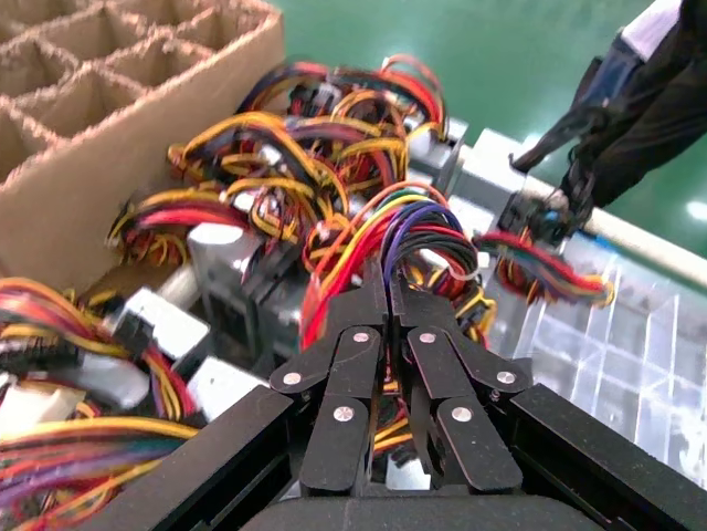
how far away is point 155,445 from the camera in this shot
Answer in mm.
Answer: 244 mm
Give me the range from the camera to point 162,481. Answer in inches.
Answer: 3.0 in
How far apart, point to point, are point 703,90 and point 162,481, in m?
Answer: 1.685 m
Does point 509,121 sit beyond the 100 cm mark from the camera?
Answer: yep
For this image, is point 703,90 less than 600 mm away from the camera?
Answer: nope
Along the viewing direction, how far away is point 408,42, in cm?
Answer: 246.6 cm
